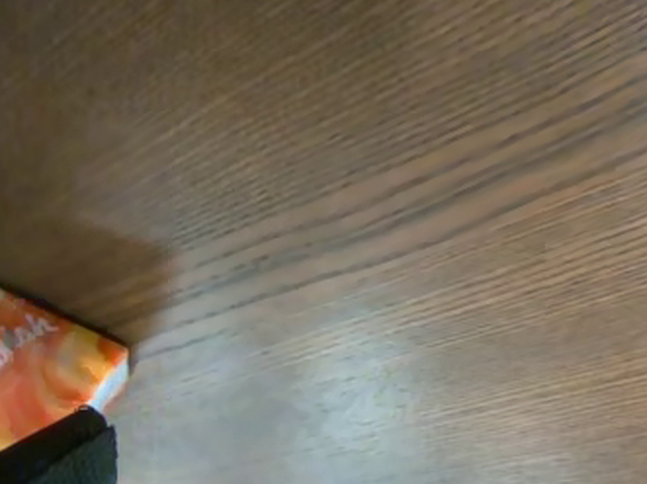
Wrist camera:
Tell me whether the orange packet at [36, 369] is left or right of the end effector. Answer: Left.
Along the gripper's forward direction, how far do the fingertips have left to the orange packet at [36, 369]? Answer in cm. Answer: Approx. 11.6 centimeters.
